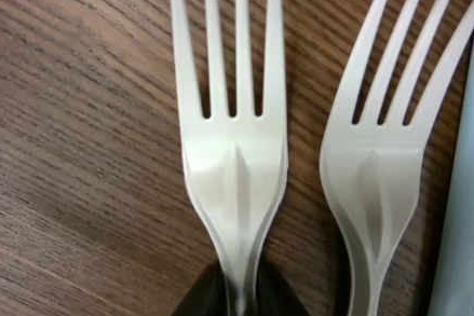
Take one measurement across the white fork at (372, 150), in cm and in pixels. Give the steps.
Physical span ≈ 2.6 cm
Endpoints: (324, 134), (420, 166)
Span in pixels = sqrt((420 - 324)^2 + (166 - 134)^2) = 101 px
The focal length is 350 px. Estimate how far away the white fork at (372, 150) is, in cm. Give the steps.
Depth = focal length * physical span / span in pixels = 350 * 2.6 / 101 = 9.0 cm
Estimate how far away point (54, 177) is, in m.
0.094
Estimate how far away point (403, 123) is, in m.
0.089
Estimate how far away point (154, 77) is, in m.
0.089
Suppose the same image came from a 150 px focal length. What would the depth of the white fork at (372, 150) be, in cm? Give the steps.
Depth = focal length * physical span / span in pixels = 150 * 2.6 / 101 = 3.9 cm
